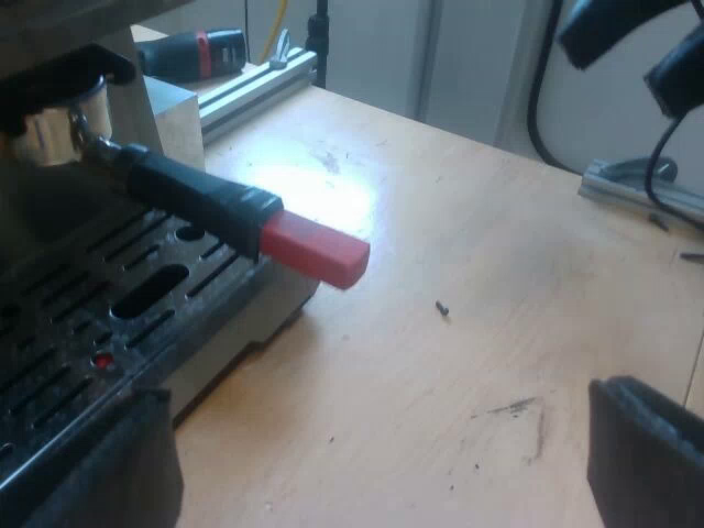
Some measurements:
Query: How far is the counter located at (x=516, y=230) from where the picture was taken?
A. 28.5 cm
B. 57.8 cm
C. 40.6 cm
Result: B.
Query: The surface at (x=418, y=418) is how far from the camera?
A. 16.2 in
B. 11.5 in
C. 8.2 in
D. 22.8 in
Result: A.
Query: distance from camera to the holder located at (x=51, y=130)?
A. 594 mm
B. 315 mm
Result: B.
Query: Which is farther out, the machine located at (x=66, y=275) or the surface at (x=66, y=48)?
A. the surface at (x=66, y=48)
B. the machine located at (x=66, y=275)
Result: B.
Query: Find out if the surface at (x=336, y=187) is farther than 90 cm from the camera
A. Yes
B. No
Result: B.
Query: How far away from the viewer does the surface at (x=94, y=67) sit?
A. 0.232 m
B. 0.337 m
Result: B.
